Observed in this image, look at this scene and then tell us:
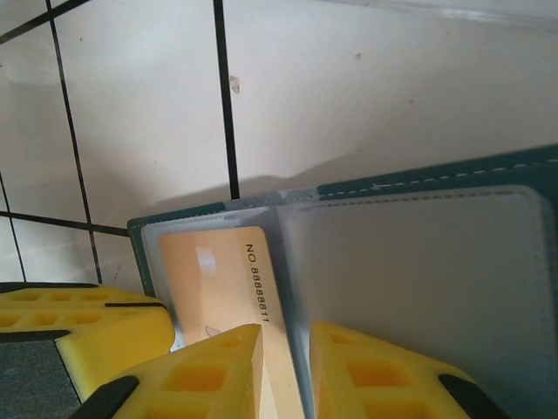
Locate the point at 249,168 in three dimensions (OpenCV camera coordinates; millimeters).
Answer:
(-9, -15, 113)

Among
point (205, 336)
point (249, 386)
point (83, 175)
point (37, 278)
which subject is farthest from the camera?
point (37, 278)

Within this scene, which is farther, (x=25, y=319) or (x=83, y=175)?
(x=83, y=175)

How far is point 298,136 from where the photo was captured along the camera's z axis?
101mm

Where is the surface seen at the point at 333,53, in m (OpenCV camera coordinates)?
(0.014, -0.042, 0.090)

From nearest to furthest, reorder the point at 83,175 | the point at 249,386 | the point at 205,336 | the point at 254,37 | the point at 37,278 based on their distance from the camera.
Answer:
the point at 249,386 < the point at 254,37 < the point at 205,336 < the point at 83,175 < the point at 37,278

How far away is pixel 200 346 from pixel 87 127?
12.9 centimetres

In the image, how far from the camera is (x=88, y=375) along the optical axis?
104 mm

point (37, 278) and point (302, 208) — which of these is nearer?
point (302, 208)

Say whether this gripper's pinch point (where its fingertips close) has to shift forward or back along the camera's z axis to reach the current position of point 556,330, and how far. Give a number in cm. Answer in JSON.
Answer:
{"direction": "back", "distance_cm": 2.0}

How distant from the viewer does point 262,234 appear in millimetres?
97

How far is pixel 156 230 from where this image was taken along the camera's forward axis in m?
0.137

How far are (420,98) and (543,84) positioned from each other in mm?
23

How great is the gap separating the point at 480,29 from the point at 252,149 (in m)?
0.067

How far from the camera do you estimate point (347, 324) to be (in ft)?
0.321

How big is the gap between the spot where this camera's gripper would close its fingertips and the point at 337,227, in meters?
0.034

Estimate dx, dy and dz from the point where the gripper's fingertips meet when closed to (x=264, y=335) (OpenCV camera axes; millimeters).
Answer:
(-6, 4, 14)

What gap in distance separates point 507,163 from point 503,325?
1.46 inches

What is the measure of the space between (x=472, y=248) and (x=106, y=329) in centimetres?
10.9

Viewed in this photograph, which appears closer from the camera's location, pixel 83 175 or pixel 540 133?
pixel 540 133

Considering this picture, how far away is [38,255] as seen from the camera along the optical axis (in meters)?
0.219

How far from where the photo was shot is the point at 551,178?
2.72 inches

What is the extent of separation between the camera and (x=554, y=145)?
69 millimetres

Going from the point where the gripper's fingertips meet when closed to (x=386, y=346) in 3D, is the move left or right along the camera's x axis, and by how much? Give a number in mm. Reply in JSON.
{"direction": "right", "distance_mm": 21}

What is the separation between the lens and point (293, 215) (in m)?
0.103

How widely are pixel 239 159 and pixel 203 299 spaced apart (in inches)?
1.99

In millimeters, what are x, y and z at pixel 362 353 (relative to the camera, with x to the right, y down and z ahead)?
(17, 29, 71)
